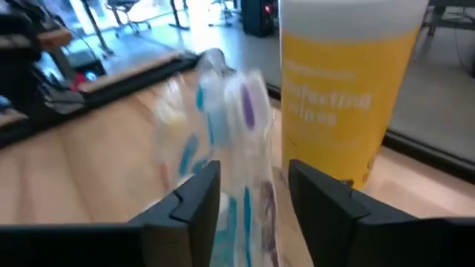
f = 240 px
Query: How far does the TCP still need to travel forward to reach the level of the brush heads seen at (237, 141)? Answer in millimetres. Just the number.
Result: 38
